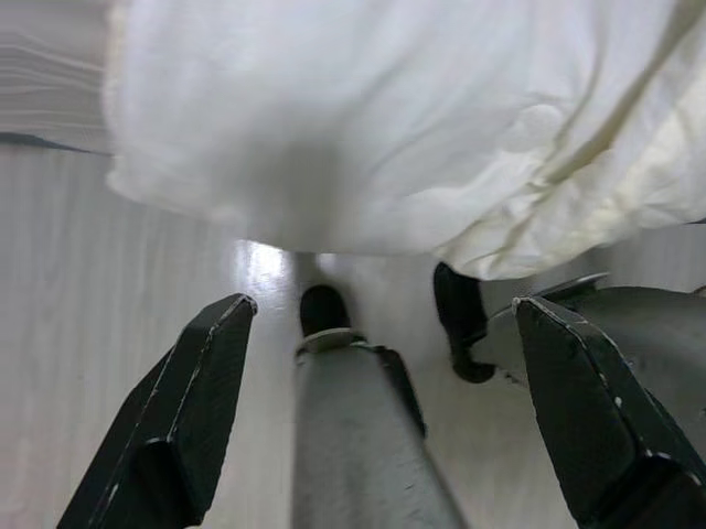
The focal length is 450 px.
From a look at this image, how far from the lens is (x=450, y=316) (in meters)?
0.633

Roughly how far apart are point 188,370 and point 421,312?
0.627 m

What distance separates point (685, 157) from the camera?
0.744 feet

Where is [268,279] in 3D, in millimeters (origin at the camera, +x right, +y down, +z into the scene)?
(-127, 23, 661)

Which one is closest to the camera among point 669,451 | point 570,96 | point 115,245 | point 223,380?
point 669,451

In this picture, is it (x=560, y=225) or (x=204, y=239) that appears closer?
(x=560, y=225)

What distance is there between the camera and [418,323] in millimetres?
686

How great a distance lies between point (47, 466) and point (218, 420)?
0.751 meters

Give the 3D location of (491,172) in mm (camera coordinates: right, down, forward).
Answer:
(74, -50, 243)

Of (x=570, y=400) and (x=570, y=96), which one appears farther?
(x=570, y=96)

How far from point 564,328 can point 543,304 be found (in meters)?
0.013

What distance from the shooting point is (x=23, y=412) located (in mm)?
641

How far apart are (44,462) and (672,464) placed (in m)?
0.809

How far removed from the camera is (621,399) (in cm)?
7.3

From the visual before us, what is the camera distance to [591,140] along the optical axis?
0.785 ft

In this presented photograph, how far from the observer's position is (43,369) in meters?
0.640

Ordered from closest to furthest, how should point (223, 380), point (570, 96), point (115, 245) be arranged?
point (223, 380), point (570, 96), point (115, 245)

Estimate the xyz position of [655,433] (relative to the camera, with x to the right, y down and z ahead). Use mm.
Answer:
(46, 26, 67)

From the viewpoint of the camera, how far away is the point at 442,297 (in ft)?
2.108

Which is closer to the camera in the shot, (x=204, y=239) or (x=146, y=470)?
(x=146, y=470)

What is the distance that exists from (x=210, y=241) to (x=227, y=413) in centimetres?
58.9

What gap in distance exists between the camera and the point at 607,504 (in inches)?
2.86

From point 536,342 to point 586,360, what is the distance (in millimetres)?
22
